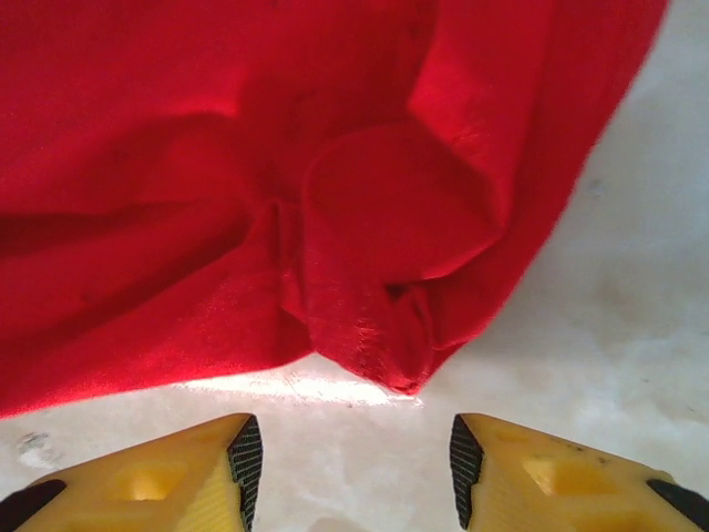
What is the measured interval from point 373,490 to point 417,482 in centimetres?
1.5

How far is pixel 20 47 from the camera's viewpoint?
123mm

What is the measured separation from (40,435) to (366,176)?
0.14m

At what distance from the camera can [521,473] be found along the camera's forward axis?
0.216 ft

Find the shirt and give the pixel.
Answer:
(383, 333)

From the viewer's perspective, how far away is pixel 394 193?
12.4 cm

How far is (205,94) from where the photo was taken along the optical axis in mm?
123

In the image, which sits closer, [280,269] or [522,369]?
[280,269]

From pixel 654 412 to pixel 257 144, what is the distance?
0.15 m

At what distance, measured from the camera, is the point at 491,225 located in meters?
0.12

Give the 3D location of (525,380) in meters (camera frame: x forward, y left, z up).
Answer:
(0.142, -0.056, -0.036)

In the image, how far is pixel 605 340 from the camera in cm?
14.0

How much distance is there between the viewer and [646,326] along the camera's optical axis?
0.455ft

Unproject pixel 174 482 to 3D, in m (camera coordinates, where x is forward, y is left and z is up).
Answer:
(0.069, 0.029, -0.034)

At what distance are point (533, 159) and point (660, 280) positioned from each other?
0.197 feet

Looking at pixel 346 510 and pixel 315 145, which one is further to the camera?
pixel 346 510

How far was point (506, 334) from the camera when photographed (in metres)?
0.14
